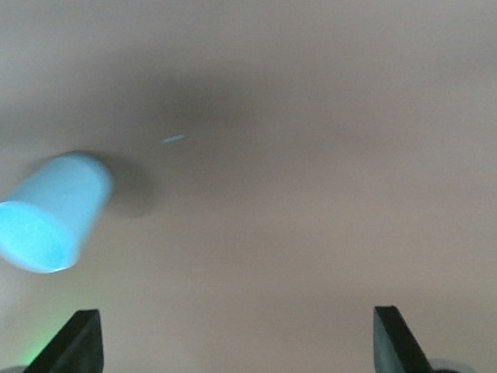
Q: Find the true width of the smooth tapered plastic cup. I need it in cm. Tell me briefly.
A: 7.6cm wide.
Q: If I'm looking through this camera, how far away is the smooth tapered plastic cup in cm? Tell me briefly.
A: 38.2cm.
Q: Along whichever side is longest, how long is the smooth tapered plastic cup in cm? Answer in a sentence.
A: I'd guess 11.1cm.
